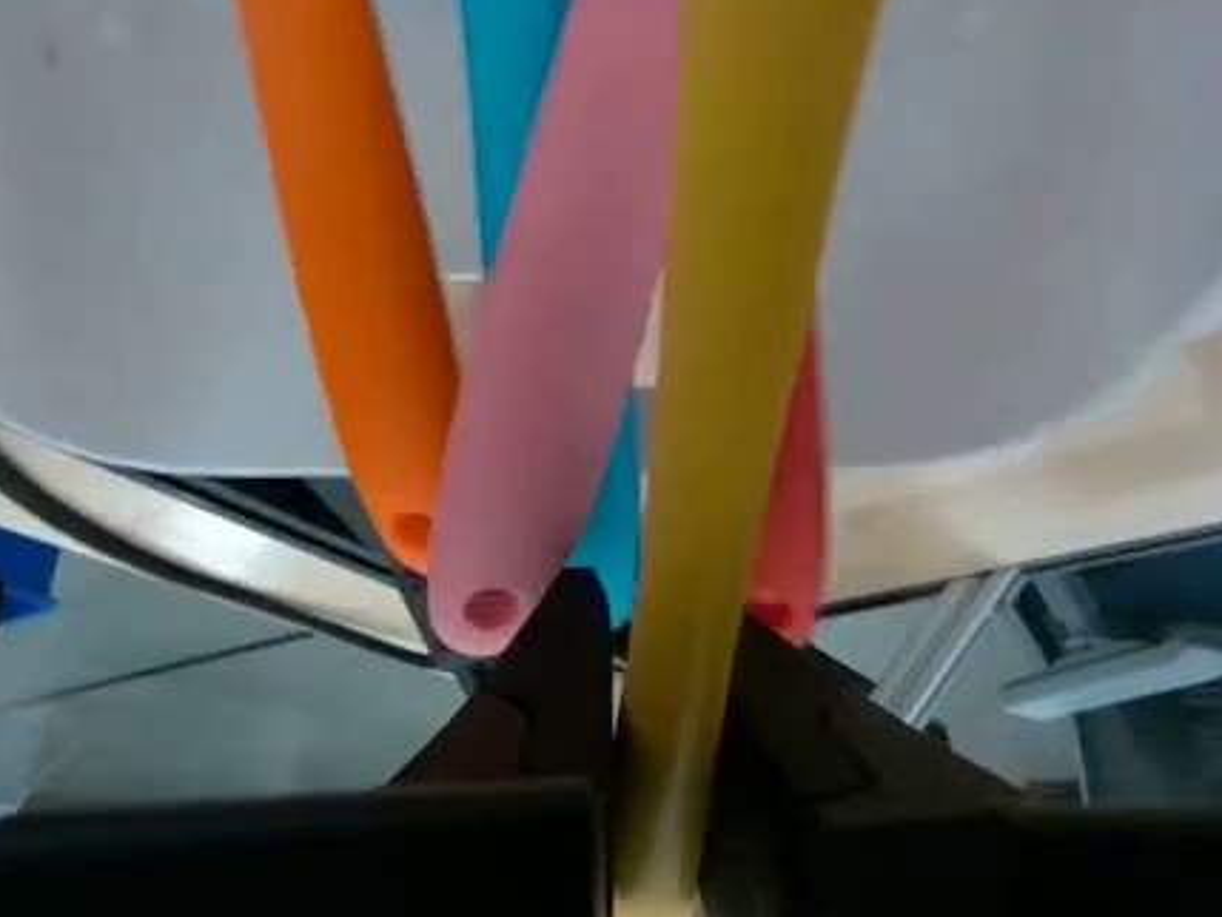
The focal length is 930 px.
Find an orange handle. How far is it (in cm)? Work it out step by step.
Pixel: (348, 195)
Endpoints: (292, 253), (426, 223)
Size in pixels = √((426 − 292)² + (253 − 223)²) = 137 px
True size ≈ 1.4 cm
Depth = focal length × true size / size in pixels = 930 × 1.4 / 137 = 9.5 cm
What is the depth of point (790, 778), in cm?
6.1
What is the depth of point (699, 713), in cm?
7.1
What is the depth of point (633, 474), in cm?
11.3
